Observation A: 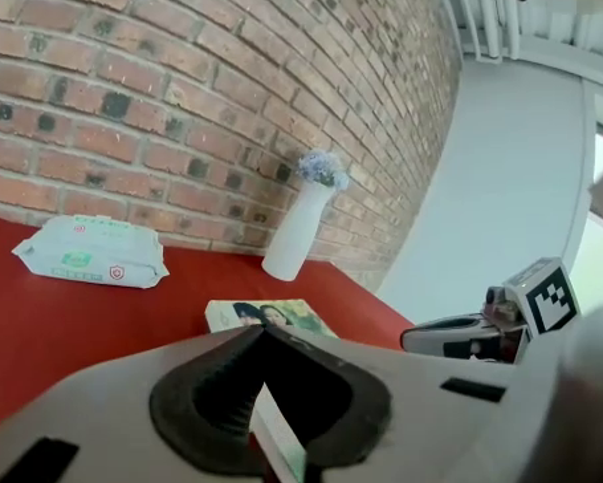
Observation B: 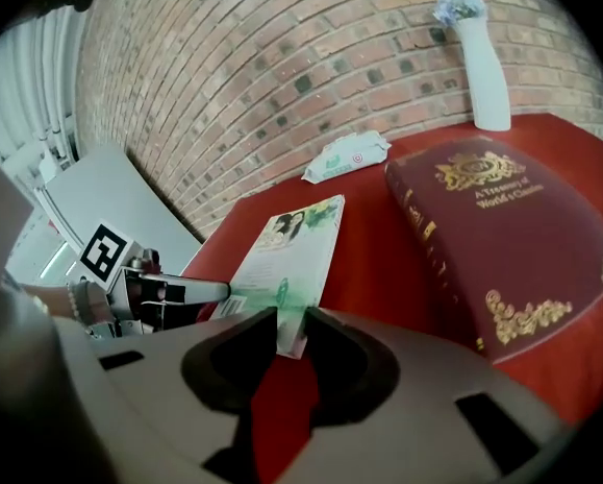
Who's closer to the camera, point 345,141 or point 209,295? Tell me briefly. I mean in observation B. Point 209,295 sits closer.
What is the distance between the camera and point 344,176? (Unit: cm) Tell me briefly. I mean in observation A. It's roughly 41.6 cm from the lens.
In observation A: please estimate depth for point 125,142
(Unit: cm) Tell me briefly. About 22.2 cm.
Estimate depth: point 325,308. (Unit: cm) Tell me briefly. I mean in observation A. That's 44.0 cm.
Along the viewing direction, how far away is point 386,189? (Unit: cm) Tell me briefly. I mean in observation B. I'd estimate 21.6 cm.
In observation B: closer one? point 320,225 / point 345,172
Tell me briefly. Closer: point 320,225
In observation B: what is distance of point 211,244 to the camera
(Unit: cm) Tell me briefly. It's about 42.6 cm away.
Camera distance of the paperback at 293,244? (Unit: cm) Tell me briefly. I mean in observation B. 20.5 cm or so.
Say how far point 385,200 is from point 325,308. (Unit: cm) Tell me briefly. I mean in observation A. Around 68.8 cm.
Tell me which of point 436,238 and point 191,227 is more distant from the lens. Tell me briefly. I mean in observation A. Farther: point 436,238
